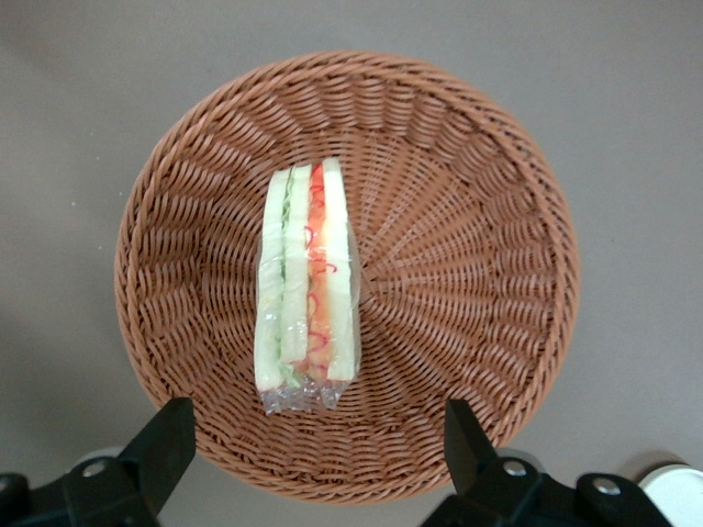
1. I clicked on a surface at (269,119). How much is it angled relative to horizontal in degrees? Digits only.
61
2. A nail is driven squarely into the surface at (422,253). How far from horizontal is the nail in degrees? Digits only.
87
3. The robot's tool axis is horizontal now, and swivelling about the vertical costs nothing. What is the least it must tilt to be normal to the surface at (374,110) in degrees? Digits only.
27
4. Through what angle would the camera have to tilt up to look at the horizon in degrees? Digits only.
82
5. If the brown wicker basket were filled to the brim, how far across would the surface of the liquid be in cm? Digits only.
27.2
